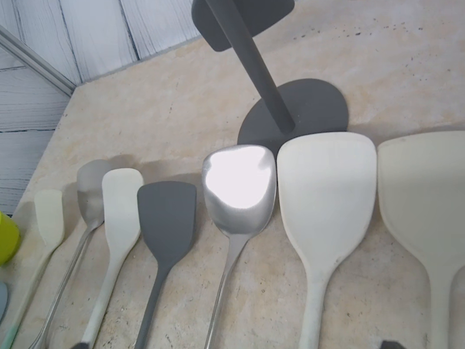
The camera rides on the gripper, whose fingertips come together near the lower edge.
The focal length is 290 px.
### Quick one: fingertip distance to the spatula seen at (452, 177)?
Around 0.218 metres, I'd say.

